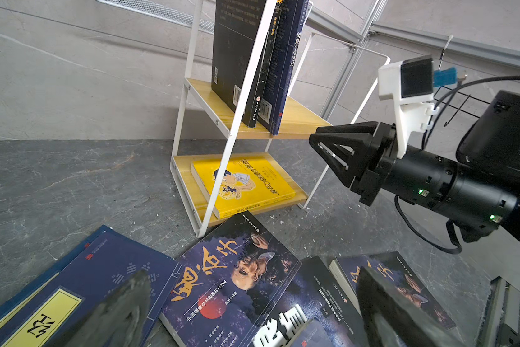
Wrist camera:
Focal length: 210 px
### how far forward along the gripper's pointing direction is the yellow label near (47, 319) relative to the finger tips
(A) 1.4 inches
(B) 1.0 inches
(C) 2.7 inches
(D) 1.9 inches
(C)

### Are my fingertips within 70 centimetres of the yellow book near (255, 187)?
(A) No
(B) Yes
(B)

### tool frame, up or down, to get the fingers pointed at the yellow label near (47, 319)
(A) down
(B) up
(A)

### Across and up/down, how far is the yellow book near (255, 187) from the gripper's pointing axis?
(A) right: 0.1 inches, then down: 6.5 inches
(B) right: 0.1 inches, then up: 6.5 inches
(A)

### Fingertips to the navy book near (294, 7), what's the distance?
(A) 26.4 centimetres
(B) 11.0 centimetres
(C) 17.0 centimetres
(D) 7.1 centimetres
(A)

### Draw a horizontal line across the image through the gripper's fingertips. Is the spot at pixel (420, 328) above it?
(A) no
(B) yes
(A)

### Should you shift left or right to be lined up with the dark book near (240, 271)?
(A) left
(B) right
(A)

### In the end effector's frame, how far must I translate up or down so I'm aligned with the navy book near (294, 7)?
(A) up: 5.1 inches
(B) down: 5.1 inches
(A)

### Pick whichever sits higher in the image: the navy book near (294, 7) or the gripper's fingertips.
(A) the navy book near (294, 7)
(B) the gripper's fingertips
(A)

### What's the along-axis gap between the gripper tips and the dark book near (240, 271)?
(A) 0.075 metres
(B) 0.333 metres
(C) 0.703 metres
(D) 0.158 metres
(D)

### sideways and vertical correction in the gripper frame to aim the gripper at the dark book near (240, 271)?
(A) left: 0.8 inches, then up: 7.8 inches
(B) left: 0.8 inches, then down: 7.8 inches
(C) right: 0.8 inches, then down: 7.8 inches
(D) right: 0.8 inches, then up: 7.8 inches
(B)

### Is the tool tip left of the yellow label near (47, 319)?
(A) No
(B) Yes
(A)

